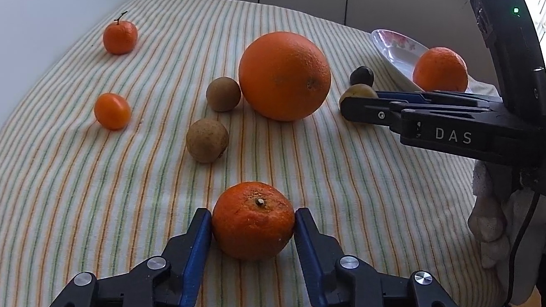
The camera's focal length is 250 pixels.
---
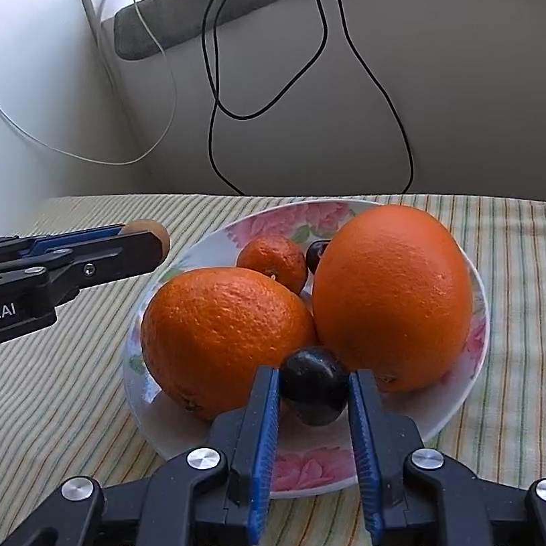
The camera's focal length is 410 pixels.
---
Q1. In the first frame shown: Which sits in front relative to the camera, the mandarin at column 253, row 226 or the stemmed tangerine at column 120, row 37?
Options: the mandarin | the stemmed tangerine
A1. the mandarin

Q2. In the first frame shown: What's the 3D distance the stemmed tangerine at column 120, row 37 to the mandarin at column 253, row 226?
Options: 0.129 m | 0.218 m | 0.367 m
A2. 0.218 m

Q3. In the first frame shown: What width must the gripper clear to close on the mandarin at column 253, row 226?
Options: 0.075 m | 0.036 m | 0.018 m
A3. 0.036 m

